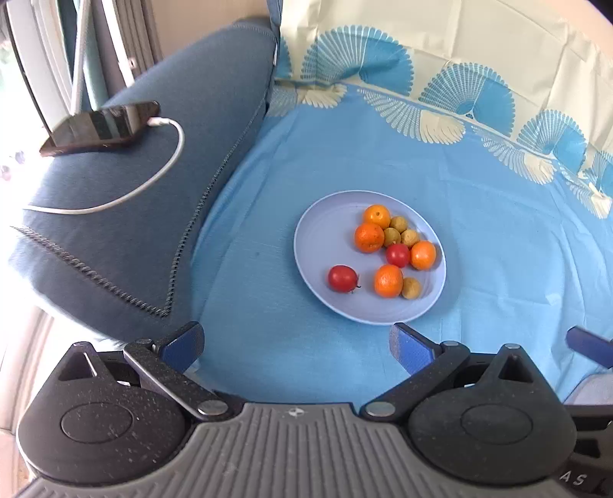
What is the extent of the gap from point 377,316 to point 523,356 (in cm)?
23.7

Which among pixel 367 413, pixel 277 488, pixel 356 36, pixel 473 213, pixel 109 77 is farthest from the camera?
pixel 109 77

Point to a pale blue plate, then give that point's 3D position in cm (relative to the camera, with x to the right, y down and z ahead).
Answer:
(326,229), at (3.5, -3.5, 36.6)

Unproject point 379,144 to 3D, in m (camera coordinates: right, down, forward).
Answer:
(0.148, -0.206, 0.482)

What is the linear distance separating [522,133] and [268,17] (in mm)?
757

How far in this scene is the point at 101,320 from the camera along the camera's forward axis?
19.2cm

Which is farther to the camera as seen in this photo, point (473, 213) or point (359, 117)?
point (359, 117)

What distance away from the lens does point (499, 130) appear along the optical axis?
545mm

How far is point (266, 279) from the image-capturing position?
1.103 ft

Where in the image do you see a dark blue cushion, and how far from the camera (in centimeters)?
(153, 199), 24.6 centimeters

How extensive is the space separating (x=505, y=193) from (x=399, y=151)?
0.236m

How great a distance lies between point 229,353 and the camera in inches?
11.36

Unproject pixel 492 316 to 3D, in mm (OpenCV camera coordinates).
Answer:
(262, 81, 316)

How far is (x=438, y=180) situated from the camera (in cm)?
44.8

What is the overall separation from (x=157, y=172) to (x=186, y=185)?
0.208ft

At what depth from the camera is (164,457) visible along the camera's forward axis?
4.1cm

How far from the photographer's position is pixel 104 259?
0.197 m

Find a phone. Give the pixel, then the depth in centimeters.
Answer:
[99,128], 23.0 centimeters

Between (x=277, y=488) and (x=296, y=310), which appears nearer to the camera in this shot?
(x=277, y=488)

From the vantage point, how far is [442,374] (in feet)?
0.243
